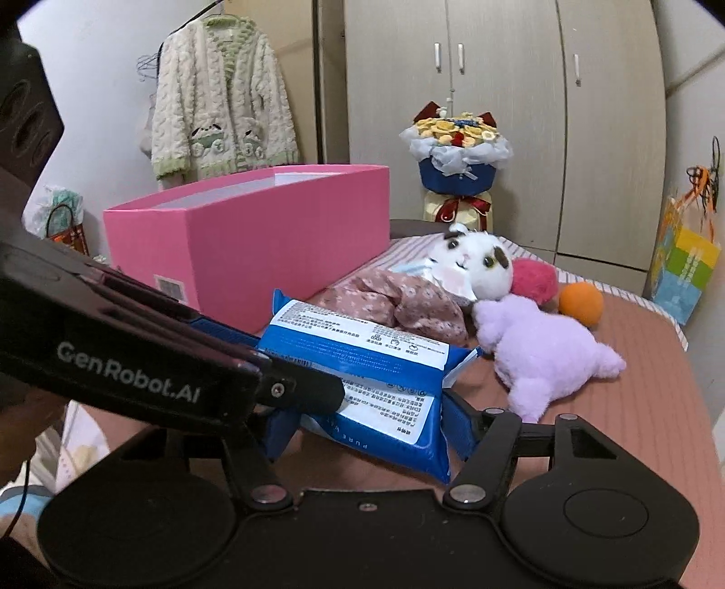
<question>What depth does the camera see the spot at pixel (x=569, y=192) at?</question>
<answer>~820 mm</answer>
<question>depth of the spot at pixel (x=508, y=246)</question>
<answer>~502 mm</answer>
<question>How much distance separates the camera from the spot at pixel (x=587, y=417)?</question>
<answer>~168 mm</answer>
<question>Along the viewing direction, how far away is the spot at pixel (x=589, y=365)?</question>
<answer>~169 mm</answer>
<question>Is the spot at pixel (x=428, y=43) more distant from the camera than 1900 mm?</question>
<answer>nope</answer>
